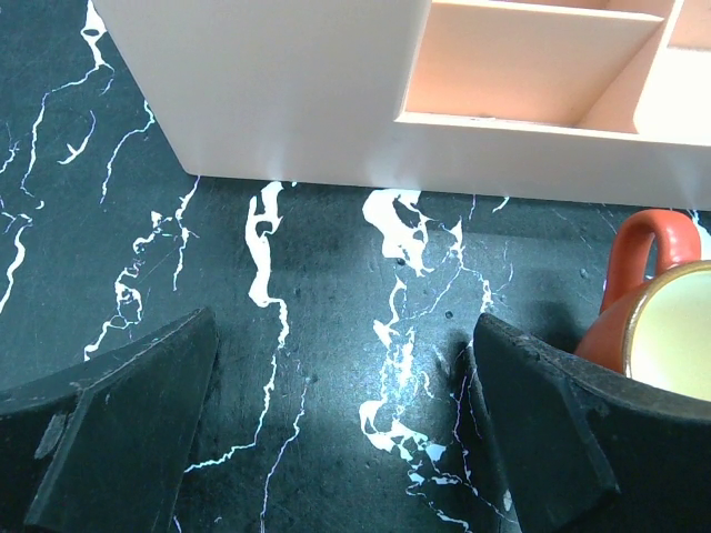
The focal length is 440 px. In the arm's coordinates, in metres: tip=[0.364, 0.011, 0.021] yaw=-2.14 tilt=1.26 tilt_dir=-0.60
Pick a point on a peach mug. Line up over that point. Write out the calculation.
Peach mug: at (650, 333)
Where the gripper would land: (340, 330)
Offset right in the picture ≈ 0.074 m
Offset up in the picture ≈ -0.013 m
Picture right, in the arm's axes = (cos(yaw), sin(yaw)) = (cos(-2.14), sin(-2.14)) = (-0.539, -0.842)
Picture up, in the arm's axes = (-sin(yaw), cos(yaw)) = (0.842, -0.539)
Move = offset right × picture right + offset up × picture up = 0.074 × (-0.539, -0.842) + (-0.013) × (0.842, -0.539) = (-0.051, -0.055) m
Target = tip + move = (0.364, 0.011) + (-0.051, -0.055) = (0.313, -0.044) m
Distance to move = √((-0.051)² + (-0.055)²) = 0.075 m
Already lined up (within 0.02 m)? 0.075 ≥ 0.02, so no
